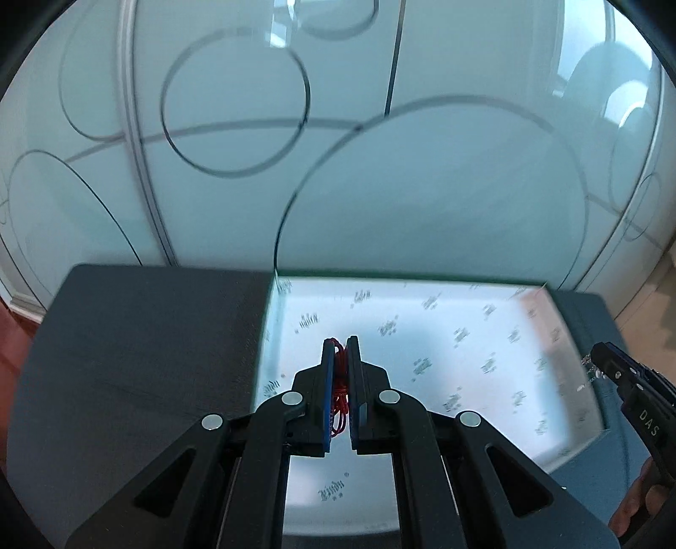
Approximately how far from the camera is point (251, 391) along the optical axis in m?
0.18

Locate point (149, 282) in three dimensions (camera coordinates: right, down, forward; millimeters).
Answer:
(-224, 1, 245)

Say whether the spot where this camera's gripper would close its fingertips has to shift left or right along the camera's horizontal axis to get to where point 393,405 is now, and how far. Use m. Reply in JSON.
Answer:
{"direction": "right", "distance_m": 0.017}

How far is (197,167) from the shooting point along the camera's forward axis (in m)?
0.22

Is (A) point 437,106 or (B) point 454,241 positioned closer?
(A) point 437,106

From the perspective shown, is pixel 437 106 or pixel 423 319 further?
pixel 423 319

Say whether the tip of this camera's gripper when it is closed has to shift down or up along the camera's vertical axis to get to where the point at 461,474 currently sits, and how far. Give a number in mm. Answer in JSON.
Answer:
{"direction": "down", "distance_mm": 18}

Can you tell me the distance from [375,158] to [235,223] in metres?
0.17

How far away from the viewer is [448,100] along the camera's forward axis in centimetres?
17.9

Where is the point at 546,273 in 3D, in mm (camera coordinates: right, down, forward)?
(345, -15, 333)

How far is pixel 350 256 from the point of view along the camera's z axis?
311mm

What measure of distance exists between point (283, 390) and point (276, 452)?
0.459ft

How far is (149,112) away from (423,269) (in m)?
0.38

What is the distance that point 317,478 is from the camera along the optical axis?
139 mm

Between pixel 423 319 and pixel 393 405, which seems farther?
pixel 423 319

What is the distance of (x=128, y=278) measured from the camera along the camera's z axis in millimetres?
243

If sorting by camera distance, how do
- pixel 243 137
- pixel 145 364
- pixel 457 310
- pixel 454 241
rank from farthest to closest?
pixel 454 241
pixel 457 310
pixel 243 137
pixel 145 364

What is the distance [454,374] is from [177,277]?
0.31 metres

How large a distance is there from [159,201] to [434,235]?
335 millimetres

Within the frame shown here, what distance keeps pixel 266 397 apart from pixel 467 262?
28.8cm

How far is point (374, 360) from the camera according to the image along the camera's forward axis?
0.21 metres

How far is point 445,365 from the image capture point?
212mm

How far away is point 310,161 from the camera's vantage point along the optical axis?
22.8 cm

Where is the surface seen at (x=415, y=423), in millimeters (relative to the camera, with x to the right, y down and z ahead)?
(22, 41, 65)

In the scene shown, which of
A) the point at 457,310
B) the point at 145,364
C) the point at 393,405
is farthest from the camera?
the point at 457,310

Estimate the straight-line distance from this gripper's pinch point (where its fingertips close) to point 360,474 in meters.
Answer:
0.10

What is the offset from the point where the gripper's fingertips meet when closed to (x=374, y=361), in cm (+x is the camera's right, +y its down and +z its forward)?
(2.9, 3.2, 8.0)
